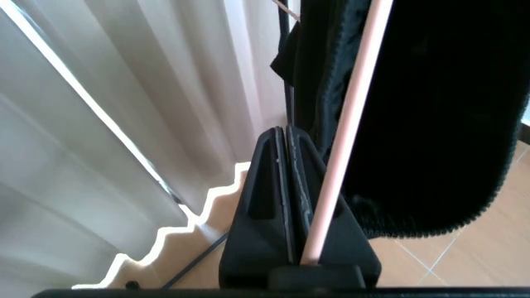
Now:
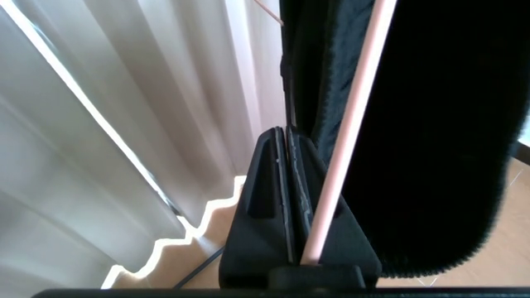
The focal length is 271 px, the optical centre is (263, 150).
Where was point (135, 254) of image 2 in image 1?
[138, 243]
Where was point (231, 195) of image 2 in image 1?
[232, 182]
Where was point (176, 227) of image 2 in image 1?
[178, 215]
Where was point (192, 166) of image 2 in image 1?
[193, 156]
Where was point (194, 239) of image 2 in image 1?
[196, 227]
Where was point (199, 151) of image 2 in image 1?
[199, 141]
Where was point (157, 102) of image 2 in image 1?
[156, 93]
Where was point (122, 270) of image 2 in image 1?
[126, 258]
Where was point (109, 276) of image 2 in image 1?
[114, 265]
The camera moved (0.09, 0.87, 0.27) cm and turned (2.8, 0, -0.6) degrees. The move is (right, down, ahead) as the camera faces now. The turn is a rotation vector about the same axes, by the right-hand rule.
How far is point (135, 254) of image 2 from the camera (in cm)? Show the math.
Same point in image 1: (138, 243)
Lens distortion: small
Corrected for the turn = (138, 243) rotated by (-2.8, 0, 0.6) degrees = (135, 257)
Shift in y = 257 - 254 = 3 px, too small to triangulate
Depth by eye ~ 107.2 cm
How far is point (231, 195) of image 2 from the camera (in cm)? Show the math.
Same point in image 1: (232, 182)
Lens distortion: small
Corrected for the turn = (232, 182) rotated by (-2.8, 0, 0.6) degrees = (231, 195)
Shift in x = 231 - 231 = 0 px, too small to triangulate
Depth by eye ~ 127.2 cm
